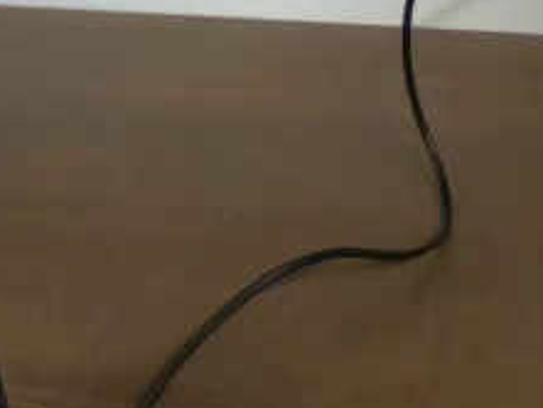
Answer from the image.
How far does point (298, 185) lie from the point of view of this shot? about 44.9 centimeters
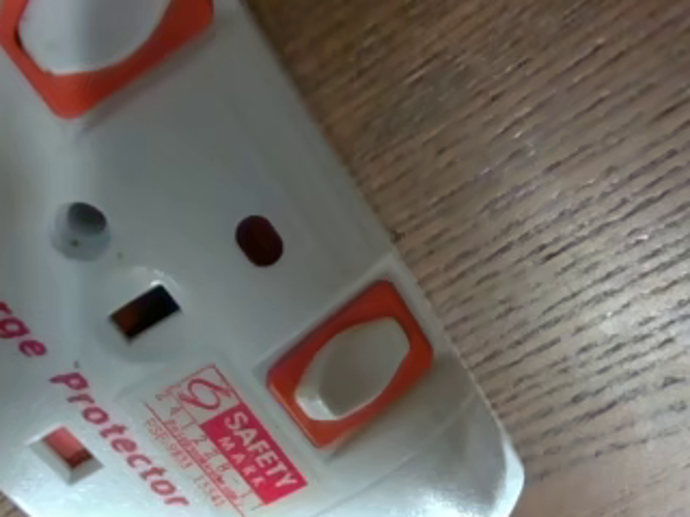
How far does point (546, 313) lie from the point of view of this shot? about 12.4 centimeters
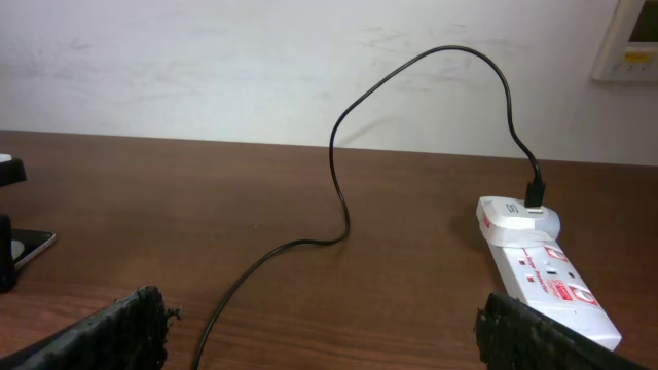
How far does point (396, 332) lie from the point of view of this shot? about 28.5 centimeters
